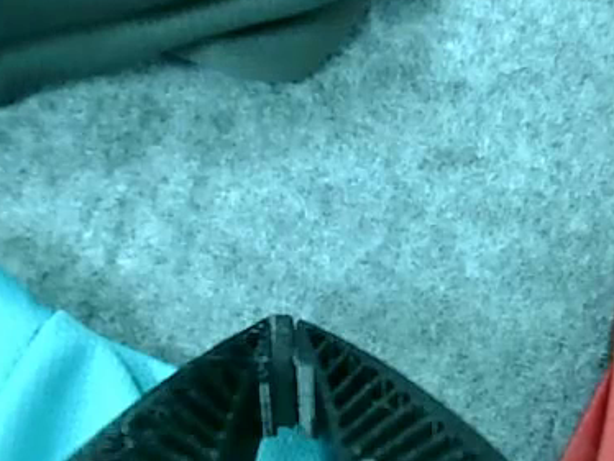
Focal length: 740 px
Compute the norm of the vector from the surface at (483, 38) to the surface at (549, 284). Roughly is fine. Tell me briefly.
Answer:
I get 5 centimeters.
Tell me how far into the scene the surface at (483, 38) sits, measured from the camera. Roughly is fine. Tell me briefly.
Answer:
The surface at (483, 38) sits about 14 centimeters away.
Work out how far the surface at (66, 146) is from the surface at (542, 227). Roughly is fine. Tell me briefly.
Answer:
The distance is about 9 centimeters.
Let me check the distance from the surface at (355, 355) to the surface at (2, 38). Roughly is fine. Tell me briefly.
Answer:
I'd say 8 centimeters.
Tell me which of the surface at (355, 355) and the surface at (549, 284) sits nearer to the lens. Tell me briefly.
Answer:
The surface at (355, 355) is nearer.
